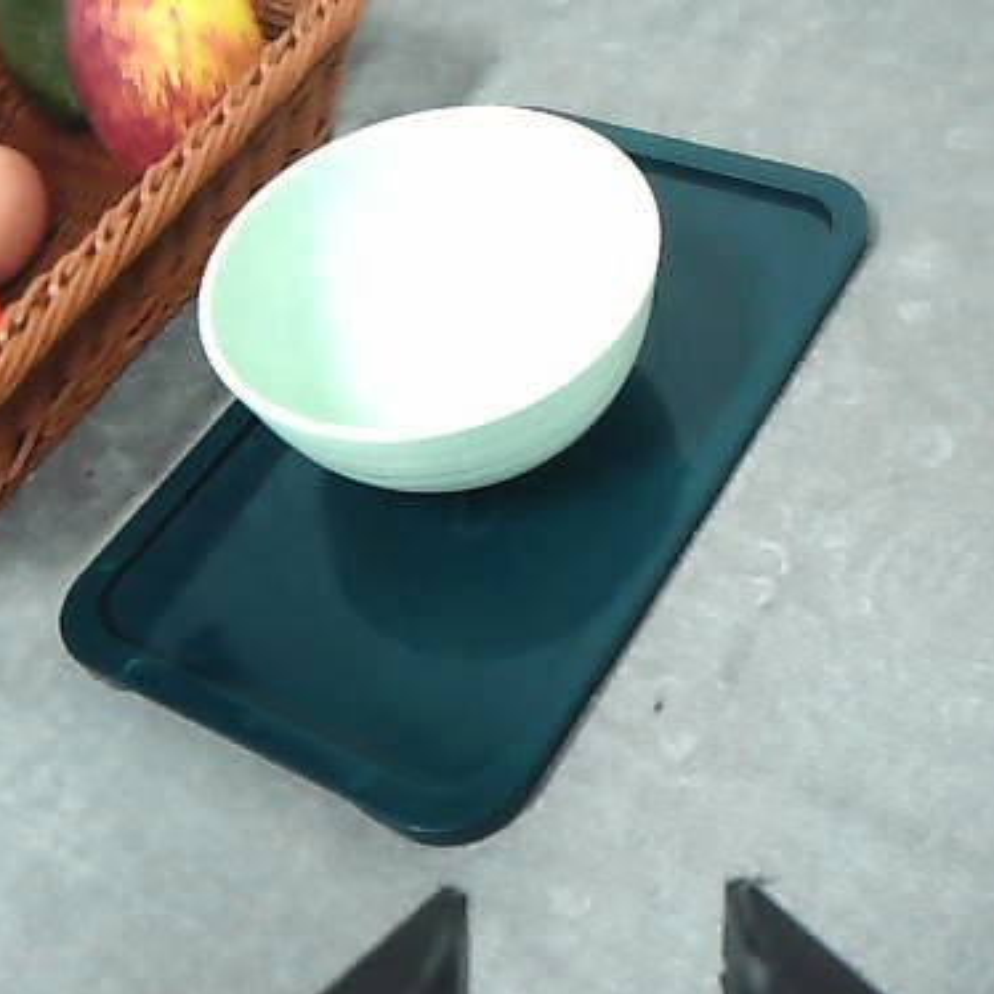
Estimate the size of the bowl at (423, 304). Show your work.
Physical size: about 12.7 cm
Edges: (200, 298), (649, 298)
Apparent size = 649 - 200 = 449 px
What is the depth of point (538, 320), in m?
0.384
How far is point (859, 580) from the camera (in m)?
0.340
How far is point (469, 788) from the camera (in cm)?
31.4
